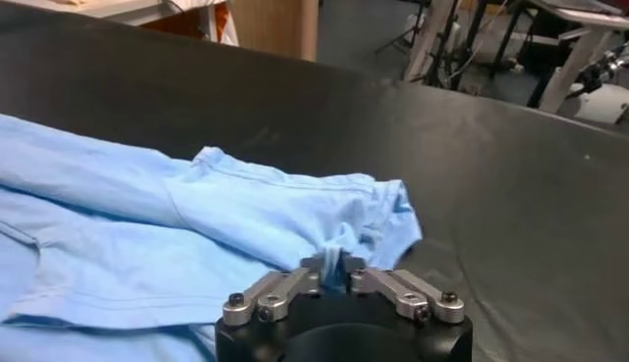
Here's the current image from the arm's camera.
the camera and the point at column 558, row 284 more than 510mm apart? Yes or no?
no
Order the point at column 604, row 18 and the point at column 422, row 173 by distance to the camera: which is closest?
point at column 422, row 173
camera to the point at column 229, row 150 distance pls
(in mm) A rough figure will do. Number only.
341
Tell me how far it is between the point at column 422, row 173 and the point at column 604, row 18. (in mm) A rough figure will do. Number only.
1289
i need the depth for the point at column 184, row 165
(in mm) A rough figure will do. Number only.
291
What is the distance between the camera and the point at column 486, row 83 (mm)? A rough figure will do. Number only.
2821
